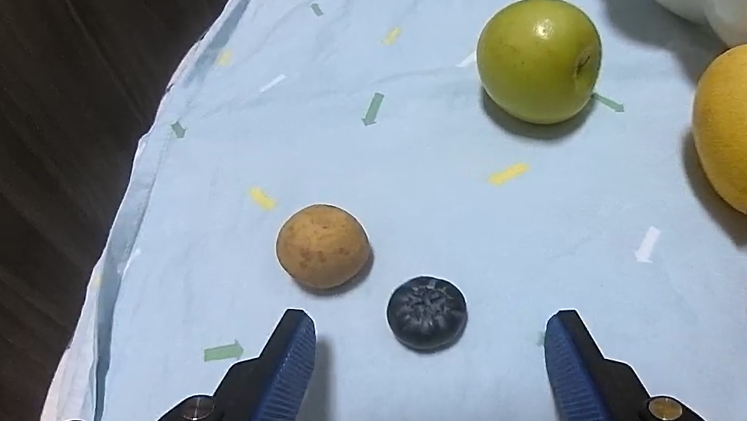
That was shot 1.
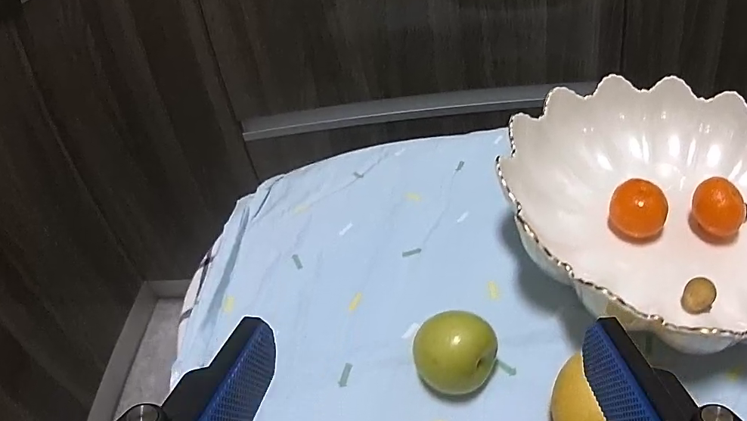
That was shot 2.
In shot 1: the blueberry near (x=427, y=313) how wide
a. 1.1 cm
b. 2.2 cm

b

